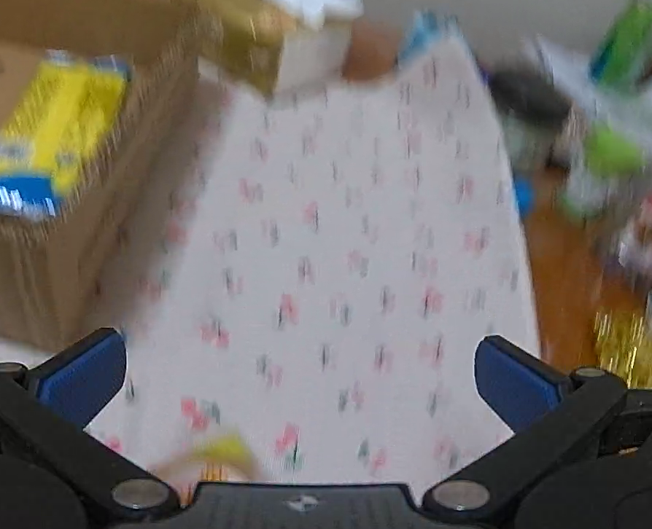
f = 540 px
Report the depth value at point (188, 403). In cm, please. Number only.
23
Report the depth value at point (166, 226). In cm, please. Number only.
29
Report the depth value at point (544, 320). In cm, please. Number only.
33
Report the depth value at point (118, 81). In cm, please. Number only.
34
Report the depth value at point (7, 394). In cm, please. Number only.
8
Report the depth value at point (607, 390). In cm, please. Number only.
8
